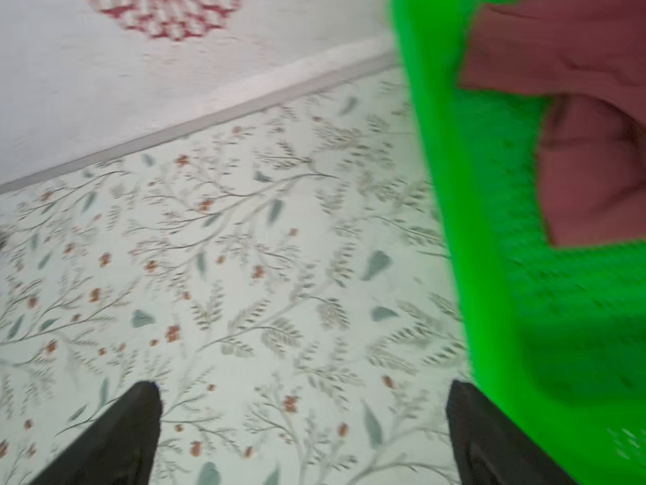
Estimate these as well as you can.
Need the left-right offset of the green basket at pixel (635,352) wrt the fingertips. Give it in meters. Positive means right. 0.220
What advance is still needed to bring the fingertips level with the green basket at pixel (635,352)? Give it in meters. 0.105
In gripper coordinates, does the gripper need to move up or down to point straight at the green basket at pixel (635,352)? down
